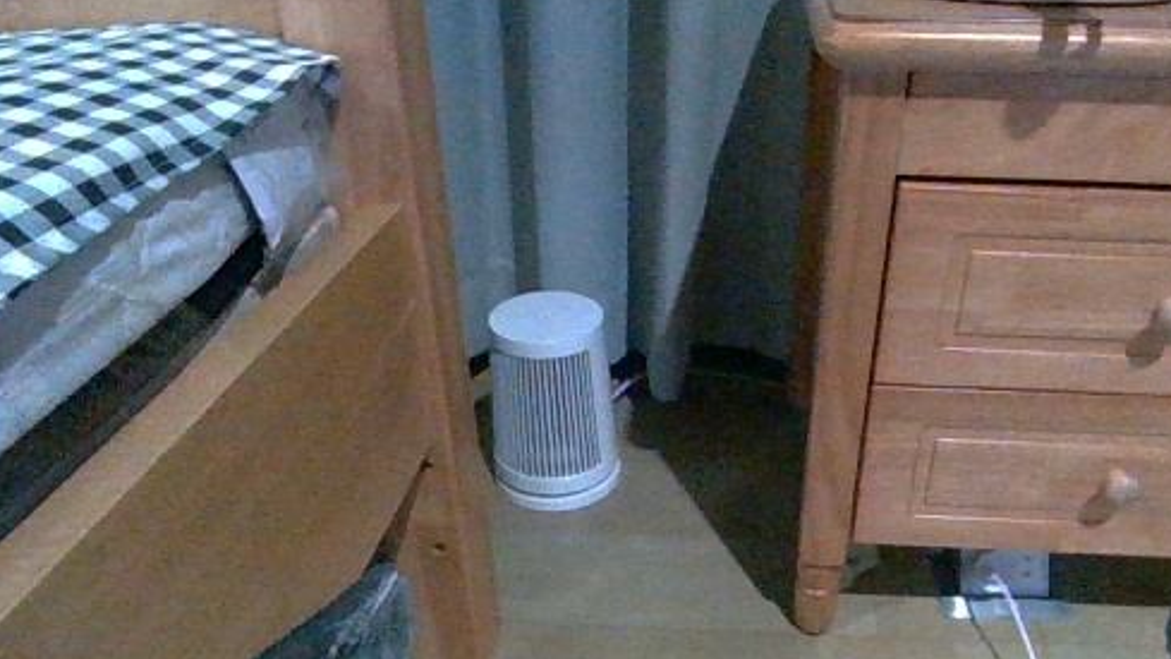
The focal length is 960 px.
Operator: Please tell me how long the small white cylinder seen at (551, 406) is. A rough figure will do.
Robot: 22 centimetres.
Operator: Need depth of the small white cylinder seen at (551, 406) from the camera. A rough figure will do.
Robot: 93 centimetres.
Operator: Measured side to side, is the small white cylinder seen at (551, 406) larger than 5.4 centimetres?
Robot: Yes.
